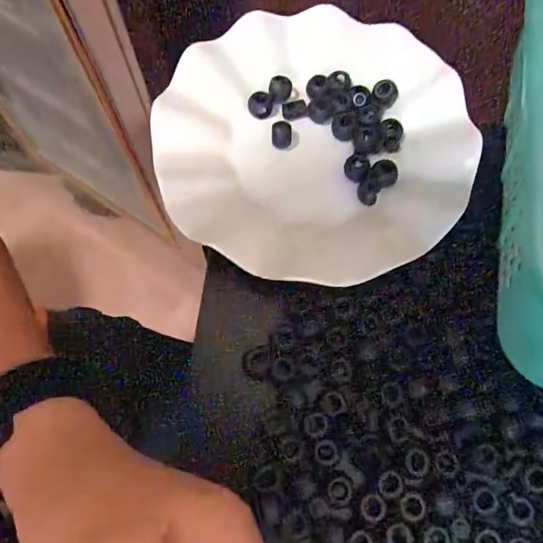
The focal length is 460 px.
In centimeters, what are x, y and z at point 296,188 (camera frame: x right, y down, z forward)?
(1.5, -4.9, 26.8)

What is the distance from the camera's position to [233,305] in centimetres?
22.8

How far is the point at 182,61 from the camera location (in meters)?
0.276

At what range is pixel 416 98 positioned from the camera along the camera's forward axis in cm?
28.1

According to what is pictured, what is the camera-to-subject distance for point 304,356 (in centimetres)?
22.9

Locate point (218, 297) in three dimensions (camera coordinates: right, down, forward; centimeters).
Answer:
(-2.6, 1.3, 22.7)

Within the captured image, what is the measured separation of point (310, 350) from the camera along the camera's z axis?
0.755 ft

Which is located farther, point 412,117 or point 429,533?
point 412,117

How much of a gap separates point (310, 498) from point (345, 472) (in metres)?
0.020

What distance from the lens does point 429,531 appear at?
8.07 inches

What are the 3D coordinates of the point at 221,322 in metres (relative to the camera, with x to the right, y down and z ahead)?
(-0.025, 0.025, 0.226)

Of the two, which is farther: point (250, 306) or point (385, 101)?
point (385, 101)

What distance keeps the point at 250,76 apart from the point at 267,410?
0.228 metres

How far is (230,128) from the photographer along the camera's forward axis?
0.284 metres

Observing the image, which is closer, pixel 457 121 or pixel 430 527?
pixel 430 527

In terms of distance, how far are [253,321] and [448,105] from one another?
0.580ft

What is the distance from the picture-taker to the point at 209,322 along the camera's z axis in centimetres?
22.6

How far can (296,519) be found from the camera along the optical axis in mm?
206

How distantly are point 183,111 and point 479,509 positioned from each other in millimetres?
263

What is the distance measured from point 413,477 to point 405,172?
0.536ft

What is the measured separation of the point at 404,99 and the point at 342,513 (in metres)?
0.234
